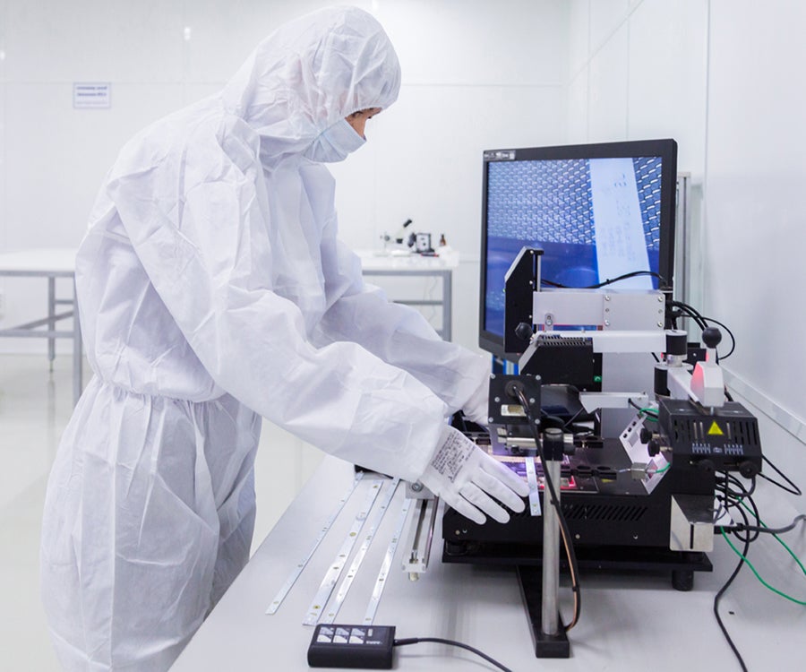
The width across the white latex glove near (473, 479) works out to 0.08 m.
The span of the coverall sleeve near (268, 323) along its longest direction is 0.57 m.
The photo places the blue face mask near (334, 143) at a depth of 2.08 m.
A ruler laid along the vertical metal stand near (550, 577) would read about 0.28 m.
